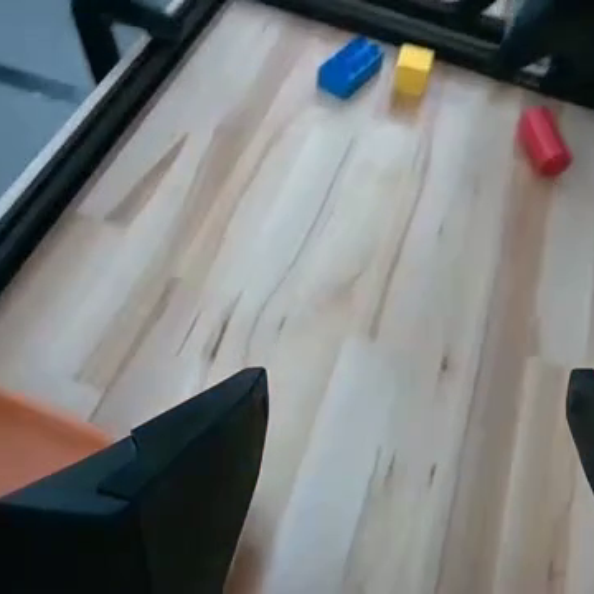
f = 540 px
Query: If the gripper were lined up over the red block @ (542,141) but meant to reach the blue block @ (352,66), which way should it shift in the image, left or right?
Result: left
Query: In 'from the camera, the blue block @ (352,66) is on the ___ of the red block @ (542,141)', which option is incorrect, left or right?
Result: right
